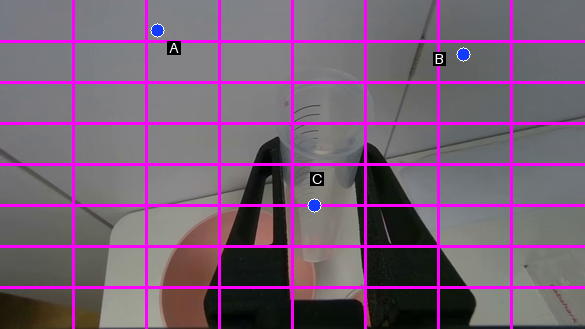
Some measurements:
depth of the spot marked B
About 311mm

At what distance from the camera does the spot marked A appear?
About 226mm

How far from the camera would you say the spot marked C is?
About 125mm

